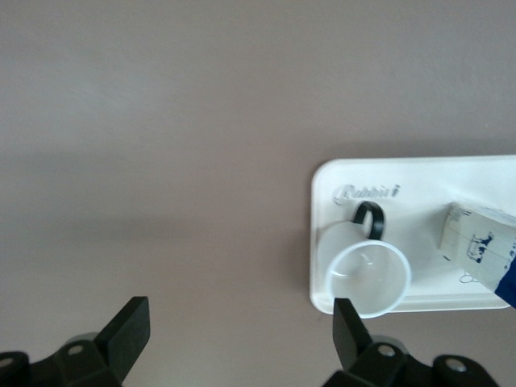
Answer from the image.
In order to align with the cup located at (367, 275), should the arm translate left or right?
Hmm, right.

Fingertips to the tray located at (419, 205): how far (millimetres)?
It measures 339mm.

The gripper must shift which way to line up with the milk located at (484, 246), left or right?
Hmm, right.

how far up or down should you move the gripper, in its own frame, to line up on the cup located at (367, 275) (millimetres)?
Move the gripper 69mm down.

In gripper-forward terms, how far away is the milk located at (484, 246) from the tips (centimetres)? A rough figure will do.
Something like 18cm.

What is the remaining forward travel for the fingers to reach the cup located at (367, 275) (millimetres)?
About 261mm, forward only.

